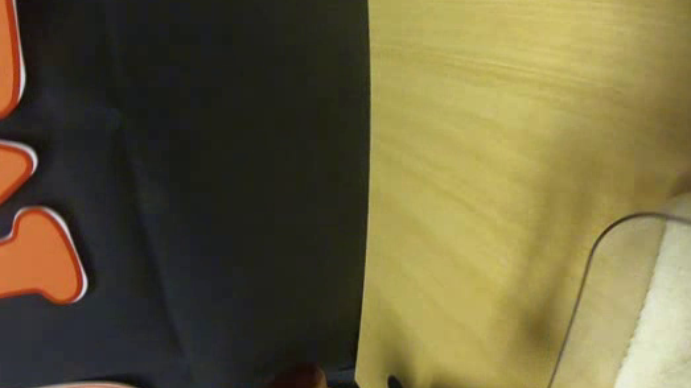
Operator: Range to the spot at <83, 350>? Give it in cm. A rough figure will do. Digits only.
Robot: 38
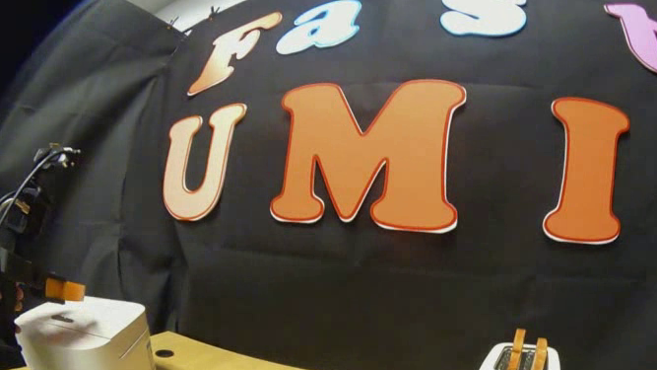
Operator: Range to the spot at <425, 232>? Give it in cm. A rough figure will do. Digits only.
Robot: 51
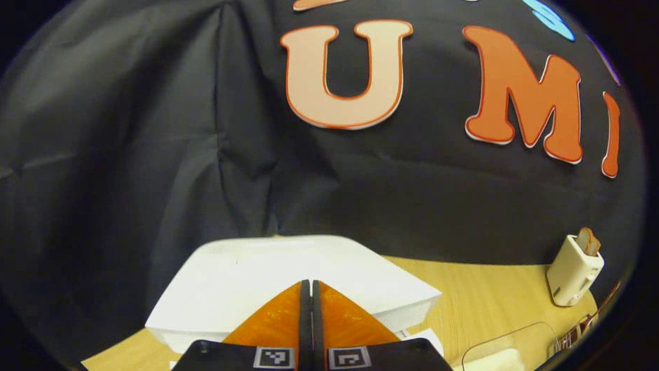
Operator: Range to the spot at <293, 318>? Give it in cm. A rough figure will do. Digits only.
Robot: 10
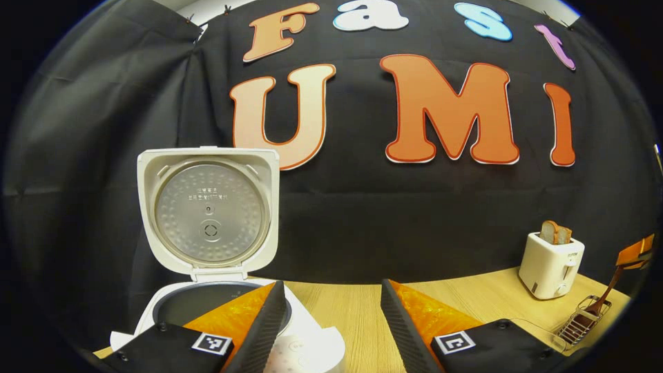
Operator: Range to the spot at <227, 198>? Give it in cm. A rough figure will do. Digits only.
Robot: 34
